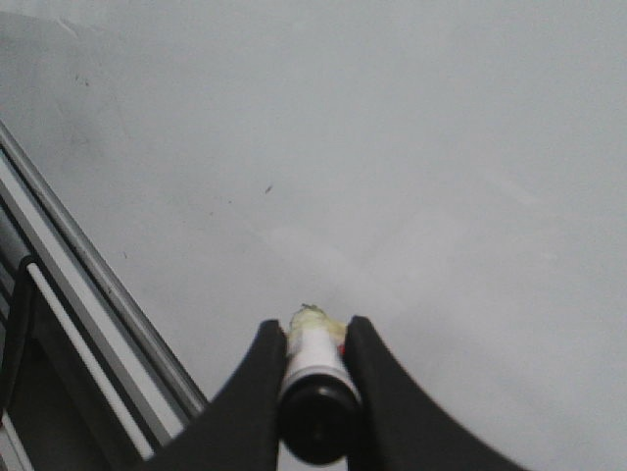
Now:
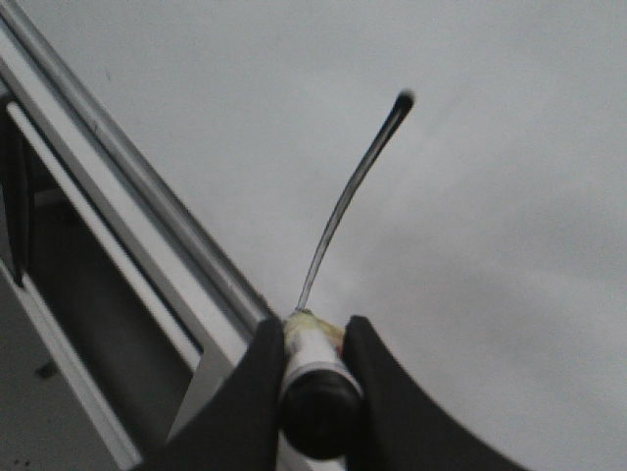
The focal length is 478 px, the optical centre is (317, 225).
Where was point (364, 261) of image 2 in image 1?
hidden
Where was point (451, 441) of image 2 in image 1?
on the gripper
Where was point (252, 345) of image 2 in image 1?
on the gripper
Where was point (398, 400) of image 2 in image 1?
on the gripper
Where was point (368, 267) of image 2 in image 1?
hidden
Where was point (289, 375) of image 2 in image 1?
on the gripper
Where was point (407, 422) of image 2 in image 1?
on the gripper
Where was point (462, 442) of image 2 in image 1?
on the gripper
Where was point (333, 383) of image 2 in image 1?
on the gripper
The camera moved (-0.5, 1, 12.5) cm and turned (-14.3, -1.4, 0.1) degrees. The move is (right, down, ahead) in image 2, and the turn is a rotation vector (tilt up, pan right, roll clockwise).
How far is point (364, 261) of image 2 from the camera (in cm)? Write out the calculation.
In image 1: hidden, so can't triangulate
Depth: about 19.2 cm
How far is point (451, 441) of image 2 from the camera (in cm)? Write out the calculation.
In image 1: it moves with the camera, so can't triangulate
Depth: about 6.6 cm
